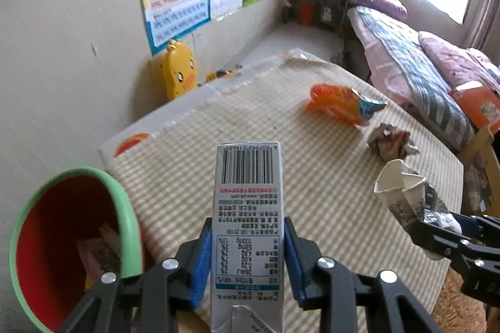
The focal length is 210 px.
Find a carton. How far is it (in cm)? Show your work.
Location: (247, 226)
Opposite edges: (212, 239), (283, 239)
Size in pixels = 283 − 212 = 71 px
Physical size ≈ 3.7 cm
Depth = focal length × physical size / size in pixels = 210 × 3.7 / 71 = 10.9 cm
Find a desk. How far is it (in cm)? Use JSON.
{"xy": [319, 202], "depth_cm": 25.7}
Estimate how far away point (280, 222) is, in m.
0.11
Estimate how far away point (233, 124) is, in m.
0.32
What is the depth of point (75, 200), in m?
0.25
